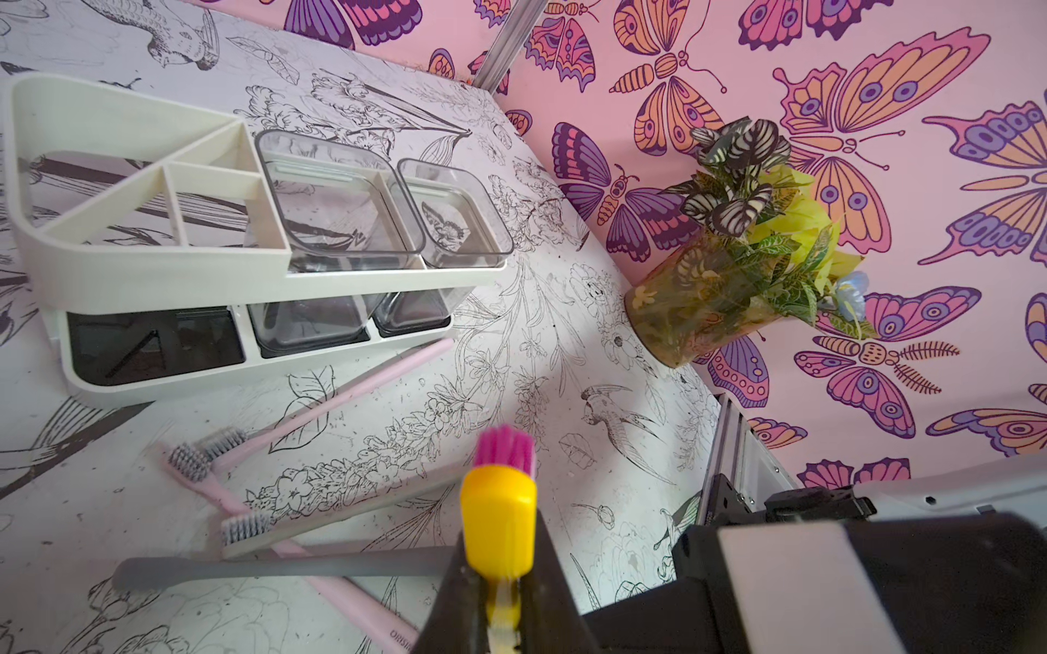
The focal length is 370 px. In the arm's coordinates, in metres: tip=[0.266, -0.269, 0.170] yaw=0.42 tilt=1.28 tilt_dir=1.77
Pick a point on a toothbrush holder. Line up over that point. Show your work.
Toothbrush holder: at (169, 279)
Going straight down, the gripper lands at: (334, 602)
Error right in the picture ≈ -0.109 m
Error up in the picture ≈ 0.074 m
Picture right, in the arm's axes = (cos(yaw), sin(yaw)) = (cos(0.42), sin(0.42)) = (0.913, 0.408)
Picture up, in the arm's axes = (-sin(yaw), cos(yaw)) = (-0.408, 0.913)
Move = error right · picture right + error up · picture up = -0.109 · (0.913, 0.408) + 0.074 · (-0.408, 0.913) = (-0.130, 0.023) m
New position = tip + move = (0.266, -0.269) + (-0.130, 0.023) = (0.136, -0.246) m
Distance to move = √((-0.130)² + 0.023²) = 0.132 m
Lined up before moving (within 0.02 m)? 0.132 ≥ 0.02, so no
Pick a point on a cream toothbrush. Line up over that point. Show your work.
Cream toothbrush: at (342, 520)
Going straight down, the gripper lands at: (334, 602)
Error right in the picture ≈ -0.007 m, ignoring height (the point only appears right of the landing spot because of the viewpoint)
Error up in the picture ≈ 0.035 m
Picture right, in the arm's axes = (cos(yaw), sin(yaw)) = (cos(0.42), sin(0.42)) = (0.913, 0.408)
Picture up, in the arm's axes = (-sin(yaw), cos(yaw)) = (-0.408, 0.913)
Move = error right · picture right + error up · picture up = -0.007 · (0.913, 0.408) + 0.035 · (-0.408, 0.913) = (-0.021, 0.029) m
New position = tip + move = (0.266, -0.269) + (-0.021, 0.029) = (0.245, -0.240) m
Distance to move = √((-0.021)² + 0.029²) = 0.036 m
Lined up before moving (within 0.02 m)? 0.036 ≥ 0.02, so no
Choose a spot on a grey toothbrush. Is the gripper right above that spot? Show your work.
Grey toothbrush: at (271, 565)
Going straight down, the gripper lands at: (334, 602)
Error right in the picture ≈ -0.035 m
Error up in the picture ≈ 0.011 m
Picture right, in the arm's axes = (cos(yaw), sin(yaw)) = (cos(0.42), sin(0.42)) = (0.913, 0.408)
Picture up, in the arm's axes = (-sin(yaw), cos(yaw)) = (-0.408, 0.913)
Move = error right · picture right + error up · picture up = -0.035 · (0.913, 0.408) + 0.011 · (-0.408, 0.913) = (-0.036, -0.004) m
New position = tip + move = (0.266, -0.269) + (-0.036, -0.004) = (0.230, -0.273) m
Distance to move = √((-0.036)² + (-0.004)²) = 0.036 m
Lined up (within 0.02 m)? 0.036 ≥ 0.02, so no
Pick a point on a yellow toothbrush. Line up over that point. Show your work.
Yellow toothbrush: at (498, 518)
Going straight down, the gripper lands at: (334, 602)
Error right in the picture ≈ -0.021 m, ignoring height (the point only appears right of the landing spot because of the viewpoint)
Error up in the picture ≈ -0.007 m, ignoring height (the point only appears above the landing spot because of the viewpoint)
Picture right, in the arm's axes = (cos(yaw), sin(yaw)) = (cos(0.42), sin(0.42)) = (0.913, 0.408)
Picture up, in the arm's axes = (-sin(yaw), cos(yaw)) = (-0.408, 0.913)
Move = error right · picture right + error up · picture up = -0.021 · (0.913, 0.408) + (-0.007) · (-0.408, 0.913) = (-0.016, -0.015) m
New position = tip + move = (0.266, -0.269) + (-0.016, -0.015) = (0.250, -0.284) m
Distance to move = √((-0.016)² + (-0.015)²) = 0.022 m
Lined up before moving (within 0.02 m)? 0.022 ≥ 0.02, so no
